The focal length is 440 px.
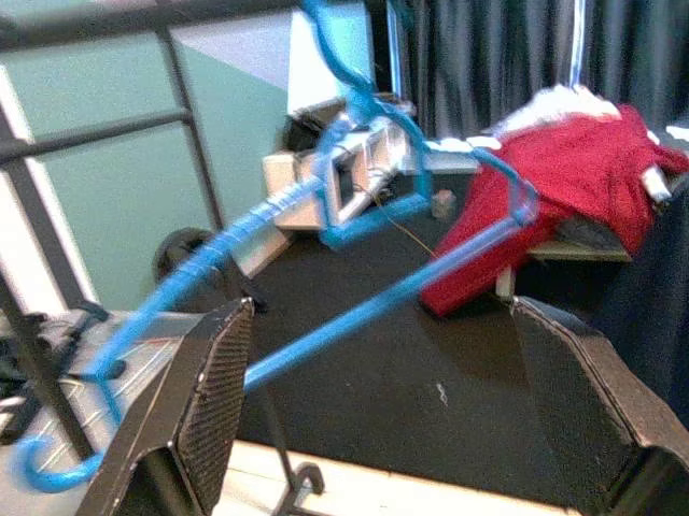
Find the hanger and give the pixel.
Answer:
(354, 219)

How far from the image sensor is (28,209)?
3.366 ft

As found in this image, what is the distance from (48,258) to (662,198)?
1.55m

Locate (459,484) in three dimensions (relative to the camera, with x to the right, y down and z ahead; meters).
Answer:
(0.236, 0.486, 0.891)

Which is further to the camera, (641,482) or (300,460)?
(300,460)

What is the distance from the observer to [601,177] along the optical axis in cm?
117.6

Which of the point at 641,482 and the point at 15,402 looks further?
the point at 15,402

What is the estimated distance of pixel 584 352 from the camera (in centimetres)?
8.1

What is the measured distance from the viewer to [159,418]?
7.0 centimetres

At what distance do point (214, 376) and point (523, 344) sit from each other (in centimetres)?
7.3

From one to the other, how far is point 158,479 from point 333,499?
3.119 feet

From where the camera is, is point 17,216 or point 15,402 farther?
point 17,216

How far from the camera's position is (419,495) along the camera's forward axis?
2.885ft

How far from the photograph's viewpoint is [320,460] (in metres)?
0.98

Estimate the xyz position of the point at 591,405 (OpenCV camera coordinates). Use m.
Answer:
(0.044, 0.028, 0.076)

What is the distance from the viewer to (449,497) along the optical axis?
86.9 centimetres

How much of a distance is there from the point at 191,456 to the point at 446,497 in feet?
3.13

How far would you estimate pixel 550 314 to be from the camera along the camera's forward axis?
94mm
